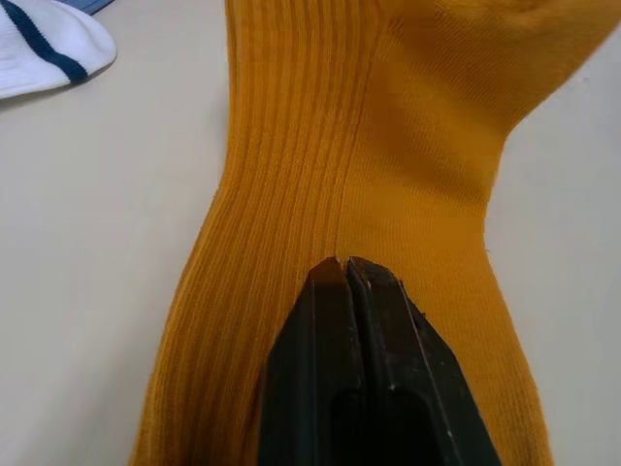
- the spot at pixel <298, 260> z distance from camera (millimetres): 96
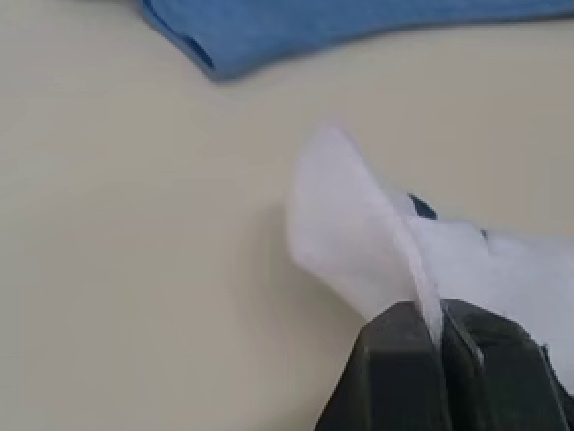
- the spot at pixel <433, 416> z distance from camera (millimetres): 67
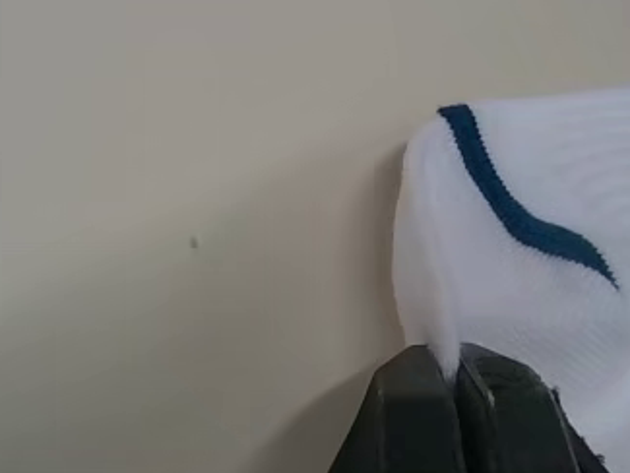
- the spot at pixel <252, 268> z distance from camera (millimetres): 107
